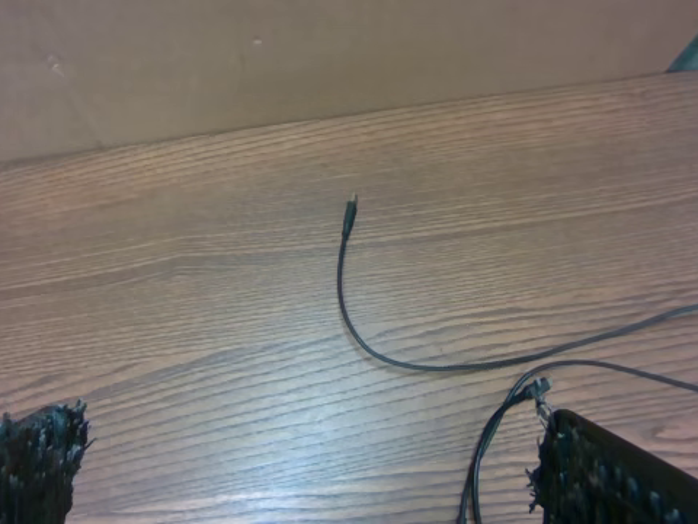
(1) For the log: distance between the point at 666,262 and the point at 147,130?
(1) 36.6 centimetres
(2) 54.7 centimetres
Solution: 2
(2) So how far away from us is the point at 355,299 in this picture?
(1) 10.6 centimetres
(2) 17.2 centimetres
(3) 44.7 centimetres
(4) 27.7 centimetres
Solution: 3
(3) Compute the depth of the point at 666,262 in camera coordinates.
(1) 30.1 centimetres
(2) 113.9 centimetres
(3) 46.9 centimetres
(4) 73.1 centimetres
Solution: 3
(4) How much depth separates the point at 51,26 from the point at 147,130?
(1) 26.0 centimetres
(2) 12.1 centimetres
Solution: 2
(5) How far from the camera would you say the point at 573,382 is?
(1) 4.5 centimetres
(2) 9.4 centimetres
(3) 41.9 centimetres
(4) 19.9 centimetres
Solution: 3
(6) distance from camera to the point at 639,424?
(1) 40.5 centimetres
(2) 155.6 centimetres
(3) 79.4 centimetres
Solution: 1
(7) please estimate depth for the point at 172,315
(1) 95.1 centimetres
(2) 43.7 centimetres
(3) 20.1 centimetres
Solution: 2
